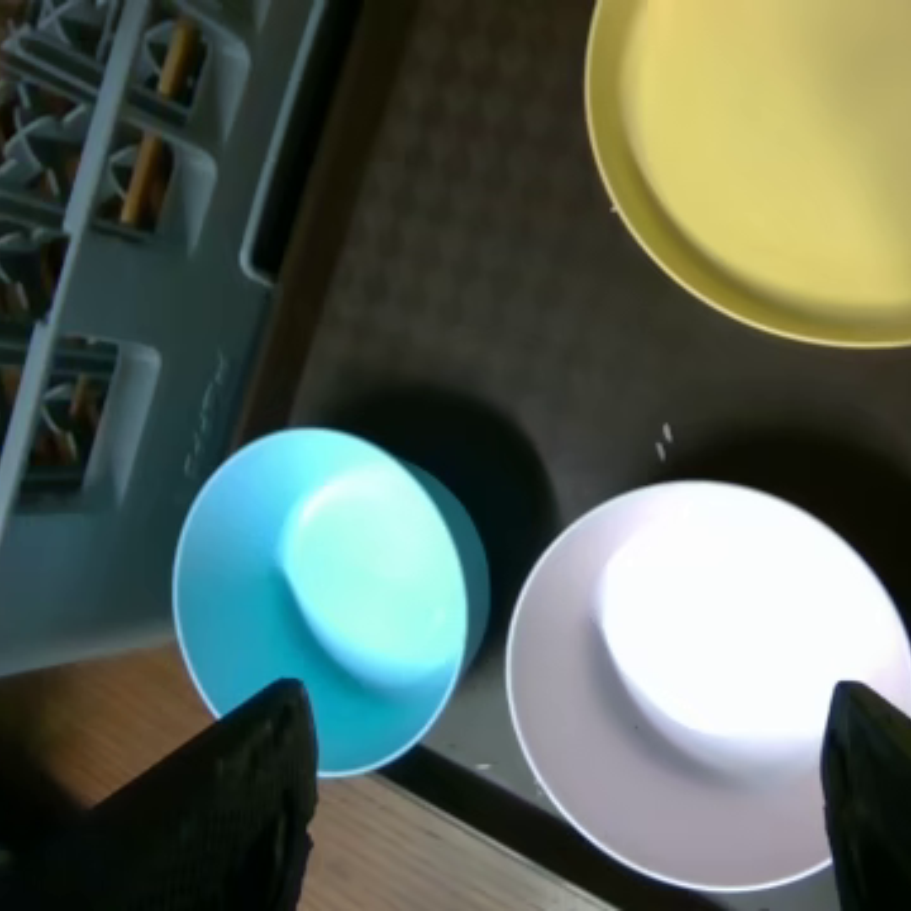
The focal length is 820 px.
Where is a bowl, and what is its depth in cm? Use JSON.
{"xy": [704, 608], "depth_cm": 27.2}
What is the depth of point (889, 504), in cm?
26.4
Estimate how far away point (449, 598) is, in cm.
31.3
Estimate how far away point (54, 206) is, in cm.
35.7
